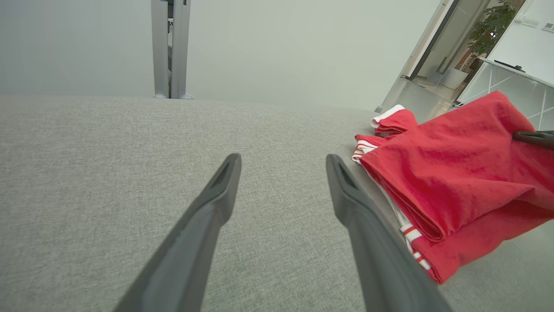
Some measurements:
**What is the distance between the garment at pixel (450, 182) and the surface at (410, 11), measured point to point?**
about 905 millimetres

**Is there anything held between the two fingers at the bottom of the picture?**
No, there is nothing between those two fingers.

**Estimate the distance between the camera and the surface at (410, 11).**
about 813 millimetres

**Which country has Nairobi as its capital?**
Kenya

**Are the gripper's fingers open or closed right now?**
Open

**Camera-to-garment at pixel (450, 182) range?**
about 215 millimetres

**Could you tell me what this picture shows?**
A gripper's two dark fingers point over a grey fabric-like surface, with a red cloth with white stripes at the right and a pale wall or panel behind.

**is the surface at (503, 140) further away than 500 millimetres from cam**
no

